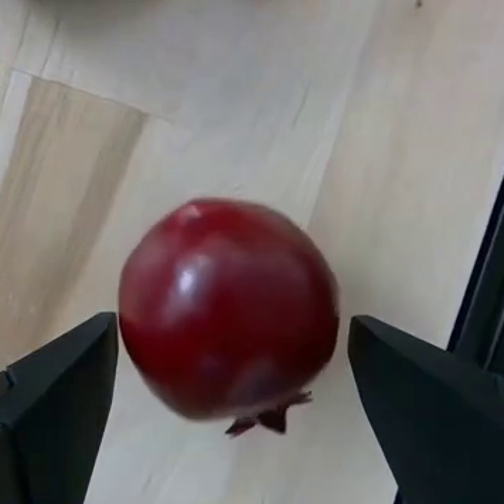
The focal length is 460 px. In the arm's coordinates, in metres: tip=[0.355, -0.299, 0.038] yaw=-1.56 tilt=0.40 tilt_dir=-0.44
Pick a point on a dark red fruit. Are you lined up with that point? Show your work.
Dark red fruit: at (228, 307)
Spot straight below the gripper: (232, 338)
Offset right in the picture ≈ -0.005 m
Offset up in the picture ≈ 0.009 m
Picture right, in the arm's axes = (cos(yaw), sin(yaw)) = (cos(-1.56), sin(-1.56)) = (0.011, -1.000)
Picture up, in the arm's axes = (-sin(yaw), cos(yaw)) = (1.000, 0.011)
Move = offset right · picture right + offset up · picture up = -0.005 · (0.011, -1.000) + 0.009 · (1.000, 0.011) = (0.009, 0.005) m
Target = tip + move = (0.355, -0.299) + (0.009, 0.005) = (0.364, -0.294) m
Length of the move = √(0.009² + 0.005²) = 0.010 m
Lined up (within 0.02 m)? 0.010 < 0.02, so yes
